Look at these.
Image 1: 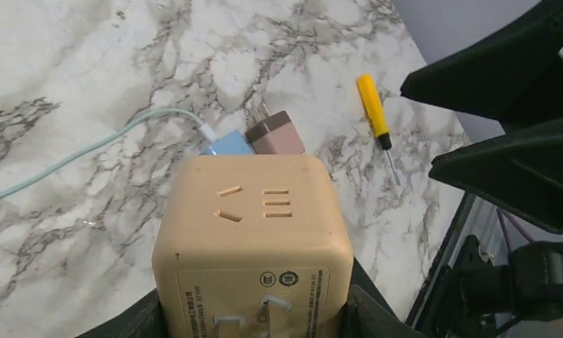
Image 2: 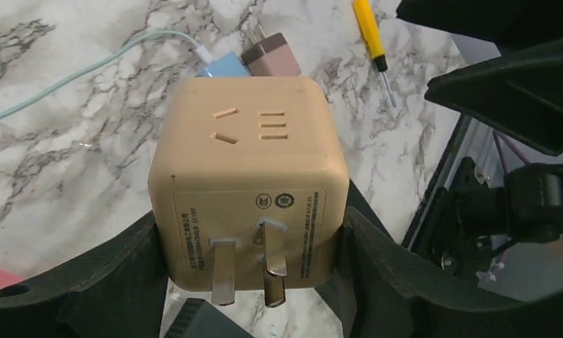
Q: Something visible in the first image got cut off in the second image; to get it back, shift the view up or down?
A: up
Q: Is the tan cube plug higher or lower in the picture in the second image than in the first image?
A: higher
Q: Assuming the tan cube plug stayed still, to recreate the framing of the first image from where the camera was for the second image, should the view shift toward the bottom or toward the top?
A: toward the top
